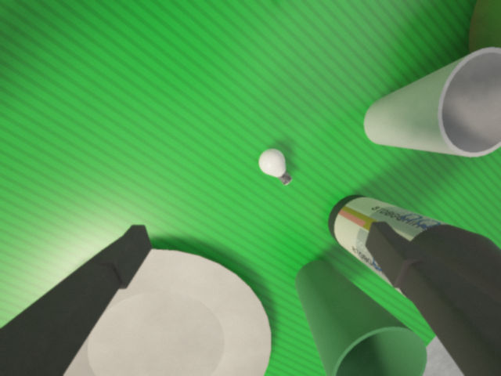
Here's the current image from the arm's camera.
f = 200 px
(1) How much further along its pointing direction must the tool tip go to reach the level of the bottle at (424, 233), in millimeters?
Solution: 35
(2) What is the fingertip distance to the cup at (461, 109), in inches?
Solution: 8.6
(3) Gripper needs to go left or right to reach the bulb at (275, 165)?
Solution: right
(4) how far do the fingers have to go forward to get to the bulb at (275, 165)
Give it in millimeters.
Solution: 104
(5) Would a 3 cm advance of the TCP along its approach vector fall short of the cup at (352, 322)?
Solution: no
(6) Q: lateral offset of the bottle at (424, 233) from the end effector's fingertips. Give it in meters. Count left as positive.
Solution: -0.117
